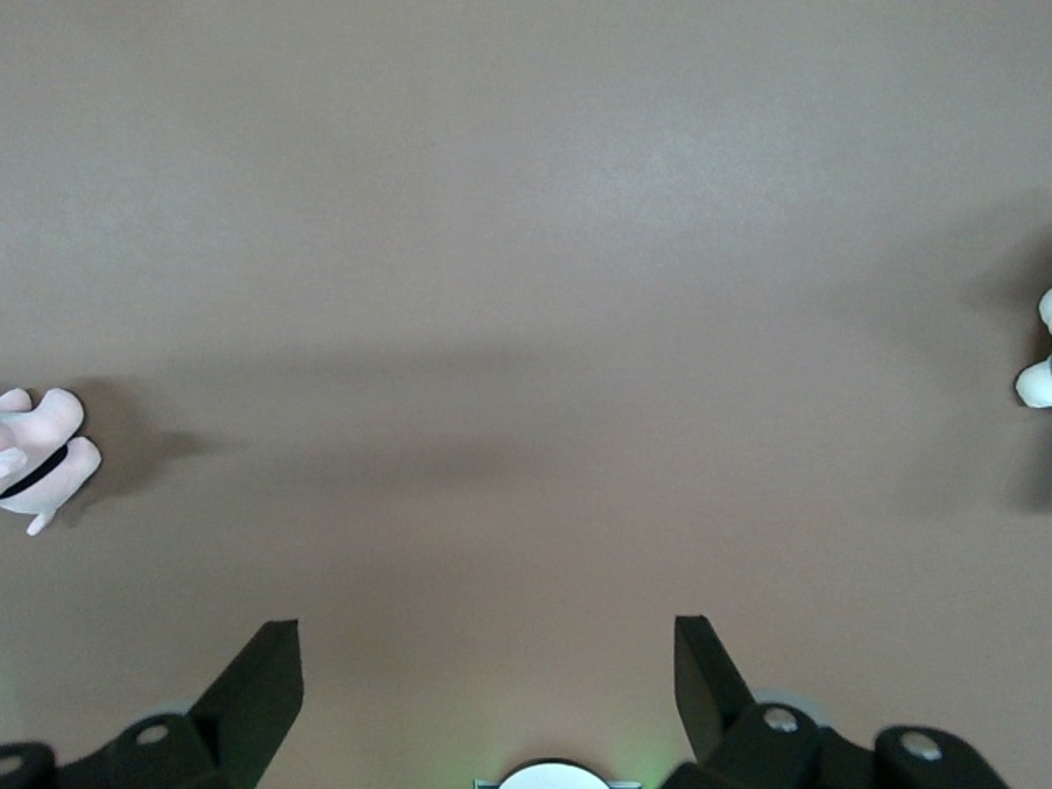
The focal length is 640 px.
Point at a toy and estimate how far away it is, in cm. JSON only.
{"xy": [45, 464], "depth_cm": 59.3}
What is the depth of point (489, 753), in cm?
69.7
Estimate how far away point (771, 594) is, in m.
0.636
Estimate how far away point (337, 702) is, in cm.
69.3
